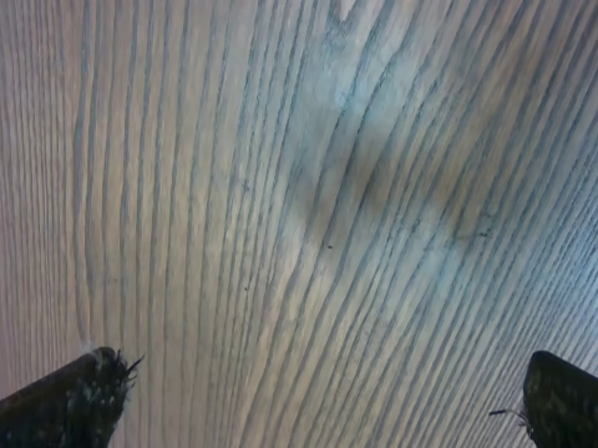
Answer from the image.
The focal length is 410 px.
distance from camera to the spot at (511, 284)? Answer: 0.159 m.
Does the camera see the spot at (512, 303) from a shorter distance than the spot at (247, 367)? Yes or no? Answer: Yes.
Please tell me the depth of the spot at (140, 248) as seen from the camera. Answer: 0.220 m.
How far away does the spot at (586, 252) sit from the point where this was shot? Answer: 0.145 m.
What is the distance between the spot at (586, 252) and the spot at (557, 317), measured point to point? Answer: 0.030 m.
